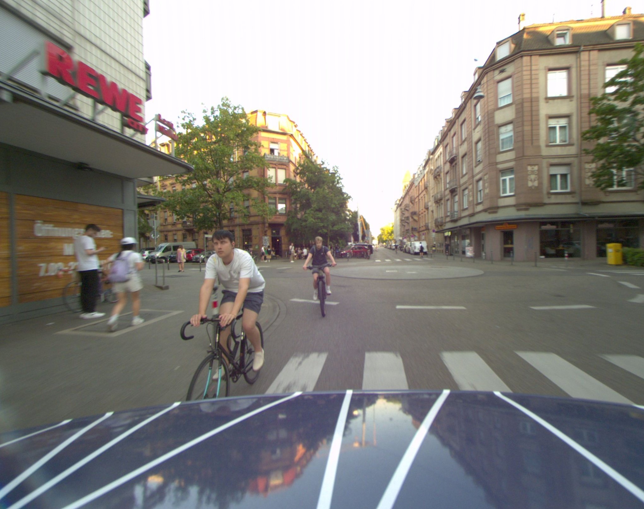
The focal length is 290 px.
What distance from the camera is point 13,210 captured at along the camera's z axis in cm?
616

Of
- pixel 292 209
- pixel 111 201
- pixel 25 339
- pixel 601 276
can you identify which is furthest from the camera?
pixel 292 209

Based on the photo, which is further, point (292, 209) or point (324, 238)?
point (292, 209)

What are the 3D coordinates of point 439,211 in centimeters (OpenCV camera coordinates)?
(1748, -634, 4024)

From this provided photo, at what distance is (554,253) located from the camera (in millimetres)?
19437

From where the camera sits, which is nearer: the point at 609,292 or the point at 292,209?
the point at 609,292

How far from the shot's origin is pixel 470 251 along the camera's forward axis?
990 inches

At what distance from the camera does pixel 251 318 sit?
2980 mm

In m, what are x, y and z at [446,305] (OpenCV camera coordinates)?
(3.22, 1.30, 7.06)

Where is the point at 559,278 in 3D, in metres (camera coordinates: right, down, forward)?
(10.13, 1.02, 11.20)

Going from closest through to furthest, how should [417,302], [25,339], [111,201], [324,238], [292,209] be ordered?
[25,339]
[417,302]
[111,201]
[324,238]
[292,209]

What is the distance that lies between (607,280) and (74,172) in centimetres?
1756

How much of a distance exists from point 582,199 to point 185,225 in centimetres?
4662

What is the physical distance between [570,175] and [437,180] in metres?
21.7

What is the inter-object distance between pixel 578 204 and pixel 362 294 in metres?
20.4

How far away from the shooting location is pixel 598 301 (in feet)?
23.5

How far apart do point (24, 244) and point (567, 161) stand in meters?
27.7

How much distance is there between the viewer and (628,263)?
606 inches

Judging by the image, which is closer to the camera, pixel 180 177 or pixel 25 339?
pixel 25 339

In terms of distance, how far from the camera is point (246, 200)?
30467mm

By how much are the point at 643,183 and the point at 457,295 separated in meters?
19.7

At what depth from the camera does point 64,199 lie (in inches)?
276

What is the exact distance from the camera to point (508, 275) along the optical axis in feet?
41.9
